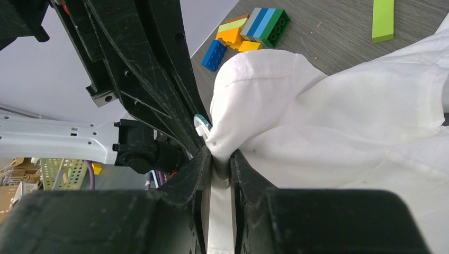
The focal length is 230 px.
The fabric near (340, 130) sits 16 centimeters from the gripper's fingertips.
The camera is separated from the green block near (384, 21) by 32 centimeters.
To grasp the green block near (384, 21), the jaws have to slide right.
